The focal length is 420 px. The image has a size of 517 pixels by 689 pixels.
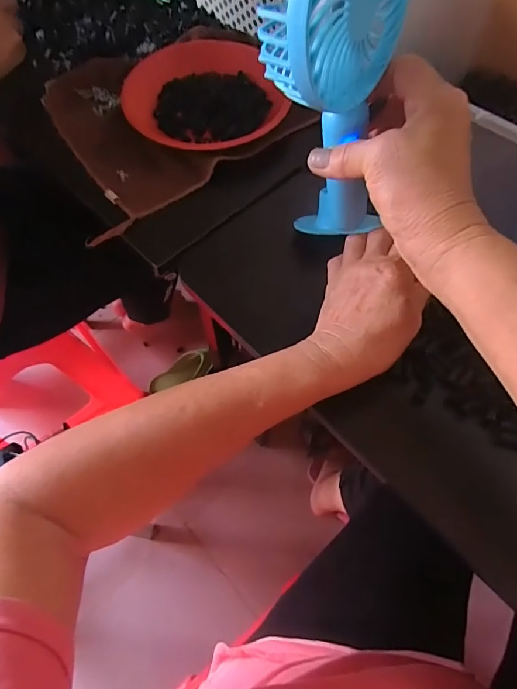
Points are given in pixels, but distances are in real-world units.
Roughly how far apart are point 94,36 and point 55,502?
65.6cm

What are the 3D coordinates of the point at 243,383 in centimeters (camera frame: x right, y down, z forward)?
(-1.0, 2.7, 28.8)

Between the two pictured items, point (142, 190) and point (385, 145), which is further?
point (142, 190)

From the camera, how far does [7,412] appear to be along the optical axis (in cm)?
128.7

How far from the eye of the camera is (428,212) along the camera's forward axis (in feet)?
0.783

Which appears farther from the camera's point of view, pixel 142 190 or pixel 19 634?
pixel 142 190

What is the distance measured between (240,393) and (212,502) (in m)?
0.833

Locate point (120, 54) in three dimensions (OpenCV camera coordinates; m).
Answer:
(-0.189, -0.397, 0.577)

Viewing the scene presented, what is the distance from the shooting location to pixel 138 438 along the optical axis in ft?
0.870

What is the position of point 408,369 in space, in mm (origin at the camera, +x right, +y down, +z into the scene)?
(125, 21, 351)

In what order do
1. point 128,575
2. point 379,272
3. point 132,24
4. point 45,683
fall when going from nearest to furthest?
1. point 45,683
2. point 379,272
3. point 132,24
4. point 128,575

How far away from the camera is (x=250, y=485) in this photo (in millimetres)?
1042

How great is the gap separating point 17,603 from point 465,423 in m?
0.315

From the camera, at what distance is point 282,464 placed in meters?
1.044

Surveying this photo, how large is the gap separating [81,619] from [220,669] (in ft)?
2.013

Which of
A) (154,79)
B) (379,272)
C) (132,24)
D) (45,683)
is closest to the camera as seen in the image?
(45,683)

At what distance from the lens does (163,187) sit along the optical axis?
46.3cm

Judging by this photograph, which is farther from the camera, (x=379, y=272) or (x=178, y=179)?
(x=178, y=179)

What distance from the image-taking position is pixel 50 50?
2.039 feet

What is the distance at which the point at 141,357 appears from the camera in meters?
1.243

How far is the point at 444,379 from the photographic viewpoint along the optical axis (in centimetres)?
34.6

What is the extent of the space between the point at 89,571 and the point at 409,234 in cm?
97.0

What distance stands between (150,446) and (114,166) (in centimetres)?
35.1
